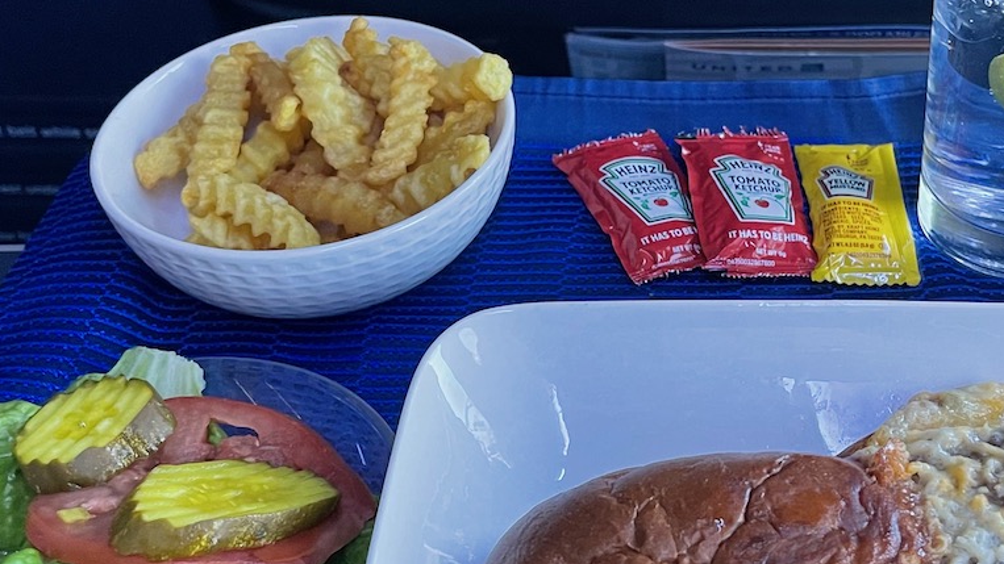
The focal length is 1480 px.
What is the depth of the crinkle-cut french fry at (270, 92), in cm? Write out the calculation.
Edges: (246, 41), (293, 129)
True size ≈ 3.1 cm
Apparent size = √((293 - 246)² + (129 - 41)²) = 100 px
Distance from the camera = focal length × true size / apparent size = 1480 × 3.1 / 100 = 45.9 cm
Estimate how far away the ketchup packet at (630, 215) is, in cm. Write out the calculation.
Edges: (602, 140), (689, 270)
True size ≈ 5.2 cm
Apparent size = √((689 - 602)² + (270 - 140)²) = 156 px
Distance from the camera = focal length × true size / apparent size = 1480 × 5.2 / 156 = 49.3 cm
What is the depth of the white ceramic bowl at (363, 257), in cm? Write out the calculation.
Edges: (90, 164), (511, 164)
True size ≈ 12.4 cm
Apparent size = 511 - 90 = 421 px
Distance from the camera = focal length × true size / apparent size = 1480 × 12.4 / 421 = 43.6 cm
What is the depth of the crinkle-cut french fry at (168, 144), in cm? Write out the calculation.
Edges: (135, 173), (199, 118)
True size ≈ 2.6 cm
Apparent size = √((199 - 135)² + (173 - 118)²) = 84 px
Distance from the camera = focal length × true size / apparent size = 1480 × 2.6 / 84 = 45.8 cm
